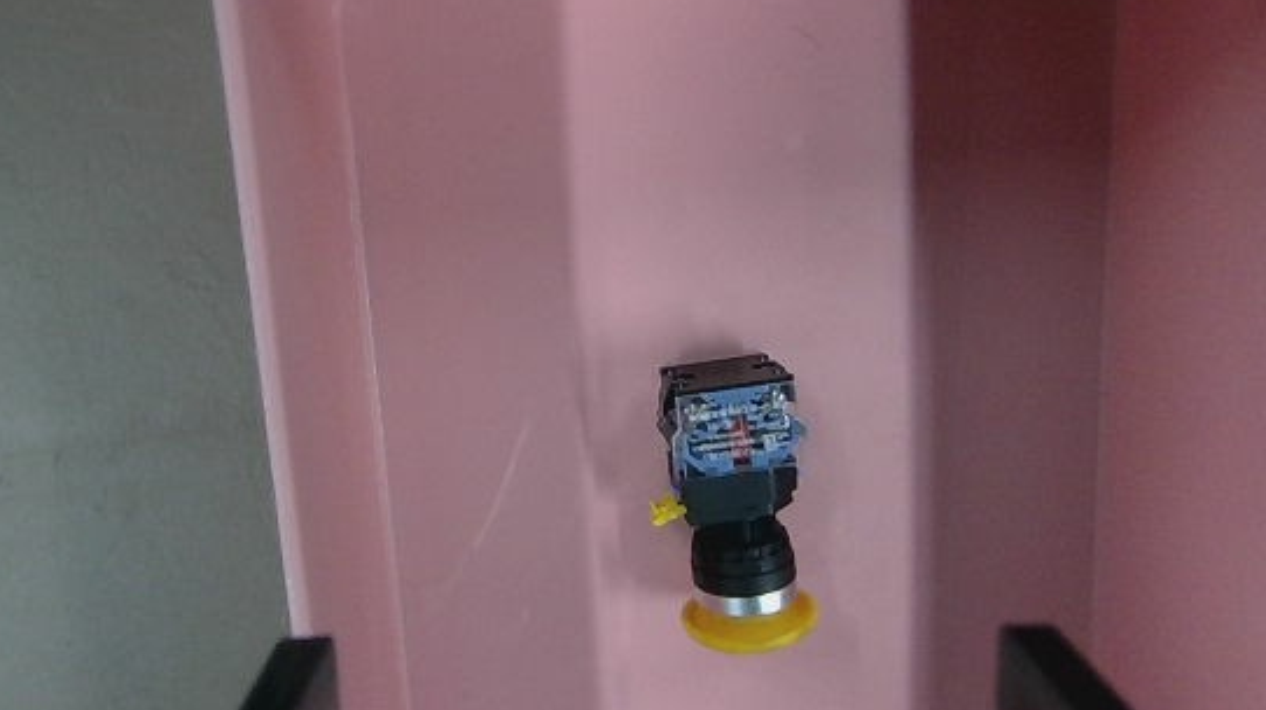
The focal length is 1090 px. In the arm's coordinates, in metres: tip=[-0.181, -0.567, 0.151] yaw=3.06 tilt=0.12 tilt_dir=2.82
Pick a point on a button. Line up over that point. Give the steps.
Button: at (739, 510)
Where the gripper would land: (564, 400)
Error right in the image ≈ 0.044 m
Error up in the image ≈ -0.026 m
Image right, in the arm's axes = (cos(yaw), sin(yaw)) = (cos(3.06), sin(3.06)) = (-0.997, 0.082)
Image up, in the arm's axes = (-sin(yaw), cos(yaw)) = (-0.082, -0.997)
Move = error right * image right + error up * image up = 0.044 * (-0.997, 0.082) + (-0.026) * (-0.082, -0.997) = (-0.042, 0.030) m
Goal = tip + move = (-0.181, -0.567) + (-0.042, 0.030) = (-0.223, -0.537) m
Distance to move = sqrt((-0.042)^2 + 0.030^2) = 0.052 m
Lined up already (within 0.02 m)? 0.052 >= 0.02, so no
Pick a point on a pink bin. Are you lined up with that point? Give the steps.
Pink bin: at (281, 283)
Where the gripper would land: (564, 400)
Error right in the image ≈ -0.062 m
Error up in the image ≈ 0.049 m
Image right, in the arm's axes = (cos(yaw), sin(yaw)) = (cos(3.06), sin(3.06)) = (-0.997, 0.082)
Image up, in the arm's axes = (-sin(yaw), cos(yaw)) = (-0.082, -0.997)
Move = error right * image right + error up * image up = -0.062 * (-0.997, 0.082) + 0.049 * (-0.082, -0.997) = (0.058, -0.054) m
Goal = tip + move = (-0.181, -0.567) + (0.058, -0.054) = (-0.123, -0.621) m
Distance to move = sqrt(0.058^2 + (-0.054)^2) = 0.079 m
Lined up (within 0.02 m)? 0.079 >= 0.02, so no
